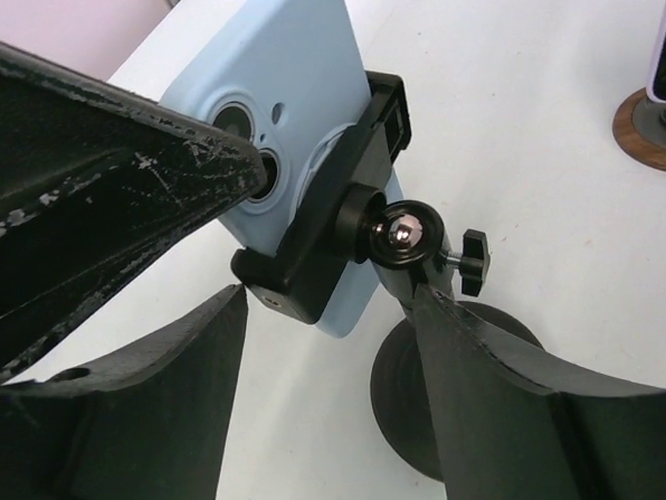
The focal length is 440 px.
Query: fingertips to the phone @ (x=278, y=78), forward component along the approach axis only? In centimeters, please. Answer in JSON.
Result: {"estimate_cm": 2.9}
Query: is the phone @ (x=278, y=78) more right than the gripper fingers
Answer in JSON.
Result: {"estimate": false}
